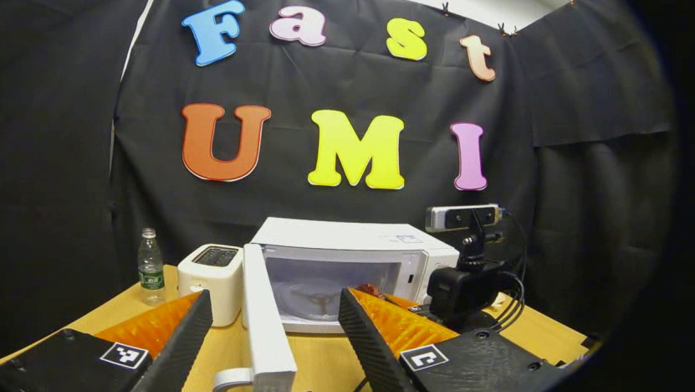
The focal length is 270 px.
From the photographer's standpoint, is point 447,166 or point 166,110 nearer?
point 166,110

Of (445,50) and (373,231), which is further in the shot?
(445,50)

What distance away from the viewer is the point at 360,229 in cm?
63.7

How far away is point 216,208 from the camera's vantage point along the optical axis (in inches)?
31.14

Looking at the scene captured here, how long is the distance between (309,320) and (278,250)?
0.223 meters

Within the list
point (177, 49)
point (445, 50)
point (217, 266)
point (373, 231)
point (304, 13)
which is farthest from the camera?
point (445, 50)

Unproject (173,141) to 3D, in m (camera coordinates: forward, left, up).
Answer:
(0.740, 0.576, 0.203)

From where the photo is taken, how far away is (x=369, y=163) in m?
0.909

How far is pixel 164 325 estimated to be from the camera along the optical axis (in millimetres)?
86

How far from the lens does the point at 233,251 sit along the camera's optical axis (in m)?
0.579

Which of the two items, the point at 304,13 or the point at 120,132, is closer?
the point at 120,132

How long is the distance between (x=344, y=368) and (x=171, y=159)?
0.846 m

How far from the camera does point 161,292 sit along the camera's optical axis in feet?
1.555

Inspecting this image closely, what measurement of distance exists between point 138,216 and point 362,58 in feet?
3.493

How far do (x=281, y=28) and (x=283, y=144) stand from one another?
21.45 inches

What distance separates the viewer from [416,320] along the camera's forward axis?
0.116m

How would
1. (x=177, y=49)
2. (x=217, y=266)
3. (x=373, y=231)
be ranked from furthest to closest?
1. (x=177, y=49)
2. (x=373, y=231)
3. (x=217, y=266)

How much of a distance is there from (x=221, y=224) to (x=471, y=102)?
1.116 meters

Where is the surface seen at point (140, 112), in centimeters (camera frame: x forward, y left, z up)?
(68.3, 70.6, 32.8)

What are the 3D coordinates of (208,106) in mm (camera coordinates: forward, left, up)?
(766, 458, 343)

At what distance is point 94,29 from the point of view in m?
0.401

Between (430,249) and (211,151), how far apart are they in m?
0.727

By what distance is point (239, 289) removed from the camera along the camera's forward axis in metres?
0.482
